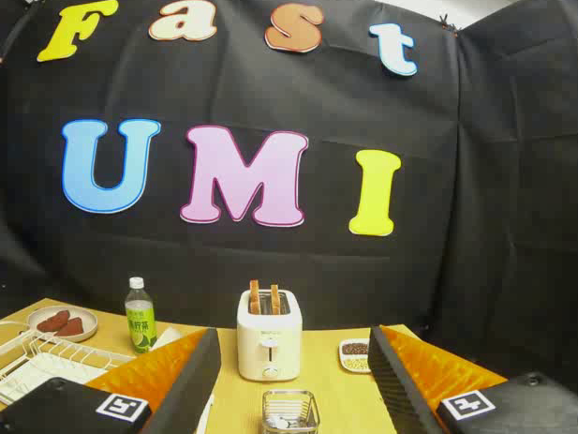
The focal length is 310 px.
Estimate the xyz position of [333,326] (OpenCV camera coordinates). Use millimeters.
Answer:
(135, 396, 903)

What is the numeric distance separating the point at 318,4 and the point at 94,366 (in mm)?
1350

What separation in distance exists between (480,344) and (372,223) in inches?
23.85

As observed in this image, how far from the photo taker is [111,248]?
2.517 feet

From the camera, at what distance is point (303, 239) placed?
868mm

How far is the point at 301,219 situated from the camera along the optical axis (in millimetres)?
862

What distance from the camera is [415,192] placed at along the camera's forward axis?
0.933m

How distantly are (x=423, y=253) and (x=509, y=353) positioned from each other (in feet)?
1.636

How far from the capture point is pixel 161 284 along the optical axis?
0.797 meters

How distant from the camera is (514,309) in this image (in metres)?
0.692

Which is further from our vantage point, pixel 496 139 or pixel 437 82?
pixel 437 82

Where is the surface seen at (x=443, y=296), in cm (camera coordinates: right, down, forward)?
(56.1, 33.9, 98.7)

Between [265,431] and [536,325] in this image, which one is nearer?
[265,431]

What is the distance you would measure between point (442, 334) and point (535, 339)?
0.397 meters

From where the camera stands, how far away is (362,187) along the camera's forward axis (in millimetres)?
898

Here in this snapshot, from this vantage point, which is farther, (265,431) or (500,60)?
(500,60)

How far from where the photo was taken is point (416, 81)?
35.87 inches

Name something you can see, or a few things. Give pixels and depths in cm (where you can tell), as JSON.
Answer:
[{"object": "green bottle", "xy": [140, 315], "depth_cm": 52.2}, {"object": "white wire dish rack", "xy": [17, 361]}, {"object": "white plate", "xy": [86, 335], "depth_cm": 53.7}, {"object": "white toaster", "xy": [268, 347], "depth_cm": 47.7}, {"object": "little dish", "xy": [356, 355], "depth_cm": 61.2}, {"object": "small wire basket", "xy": [289, 422]}]
